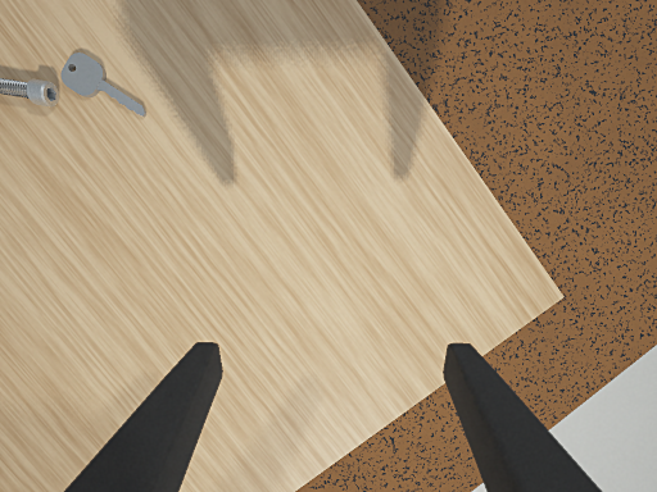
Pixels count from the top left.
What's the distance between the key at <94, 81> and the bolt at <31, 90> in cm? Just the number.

2.9

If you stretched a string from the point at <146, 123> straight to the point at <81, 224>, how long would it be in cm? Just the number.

6.7

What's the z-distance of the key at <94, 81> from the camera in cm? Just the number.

18.8

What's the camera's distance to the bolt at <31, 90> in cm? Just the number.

17.9

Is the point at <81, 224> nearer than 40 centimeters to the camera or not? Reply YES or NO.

YES

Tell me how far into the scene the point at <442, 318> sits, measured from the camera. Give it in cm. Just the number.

20.6

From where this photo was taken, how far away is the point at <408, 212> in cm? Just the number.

20.1

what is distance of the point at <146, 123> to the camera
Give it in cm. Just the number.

19.4

